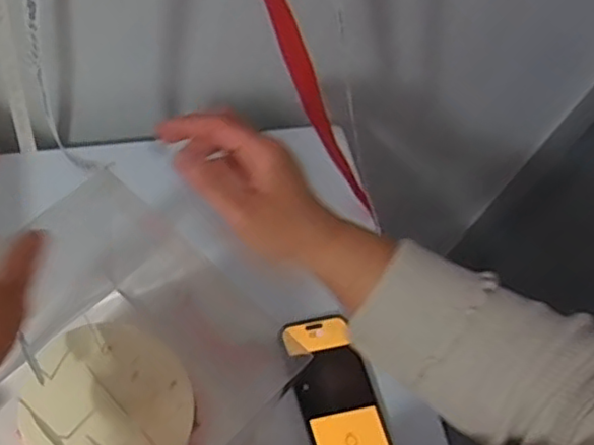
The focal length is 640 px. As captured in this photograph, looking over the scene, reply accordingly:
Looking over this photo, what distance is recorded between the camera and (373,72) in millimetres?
861

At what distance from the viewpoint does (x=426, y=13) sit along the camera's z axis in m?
0.826

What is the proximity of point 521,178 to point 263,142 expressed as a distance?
0.853 meters

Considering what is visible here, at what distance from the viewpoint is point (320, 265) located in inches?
18.30

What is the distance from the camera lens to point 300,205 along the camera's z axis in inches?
17.88

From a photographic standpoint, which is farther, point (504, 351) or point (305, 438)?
point (305, 438)

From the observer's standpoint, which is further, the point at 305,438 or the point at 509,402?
the point at 305,438

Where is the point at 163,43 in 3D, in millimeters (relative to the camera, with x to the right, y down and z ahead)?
(-158, -206, 758)

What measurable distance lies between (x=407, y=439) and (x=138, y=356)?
28.3 cm

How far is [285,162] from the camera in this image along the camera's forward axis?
0.454 meters

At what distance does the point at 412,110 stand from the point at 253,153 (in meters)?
0.540

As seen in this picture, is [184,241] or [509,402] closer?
[509,402]

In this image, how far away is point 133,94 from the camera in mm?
789

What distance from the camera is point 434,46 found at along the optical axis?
2.877 ft

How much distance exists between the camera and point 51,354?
520 mm

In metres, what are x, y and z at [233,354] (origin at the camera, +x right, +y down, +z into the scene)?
(-0.066, 0.134, 0.641)

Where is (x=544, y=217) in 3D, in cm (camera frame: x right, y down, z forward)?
(41.0, 0.0, 122.5)

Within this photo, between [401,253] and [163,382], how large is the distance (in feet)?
0.760

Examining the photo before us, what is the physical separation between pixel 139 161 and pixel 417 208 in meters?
0.588

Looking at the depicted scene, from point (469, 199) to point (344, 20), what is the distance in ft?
1.737

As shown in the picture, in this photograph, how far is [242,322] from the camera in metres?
0.666
